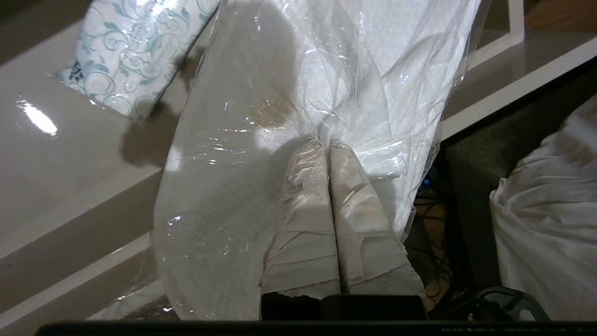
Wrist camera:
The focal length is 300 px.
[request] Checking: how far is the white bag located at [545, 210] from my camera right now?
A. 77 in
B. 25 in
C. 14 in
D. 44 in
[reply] B
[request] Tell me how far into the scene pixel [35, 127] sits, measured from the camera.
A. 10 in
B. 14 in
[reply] B
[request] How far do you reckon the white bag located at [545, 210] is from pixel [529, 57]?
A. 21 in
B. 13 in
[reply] A
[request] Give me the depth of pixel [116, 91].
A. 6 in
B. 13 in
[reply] B
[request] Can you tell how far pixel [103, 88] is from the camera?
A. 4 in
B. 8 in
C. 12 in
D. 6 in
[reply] C
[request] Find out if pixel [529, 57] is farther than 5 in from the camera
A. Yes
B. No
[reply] A
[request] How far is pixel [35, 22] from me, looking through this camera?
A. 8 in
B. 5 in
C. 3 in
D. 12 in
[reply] D
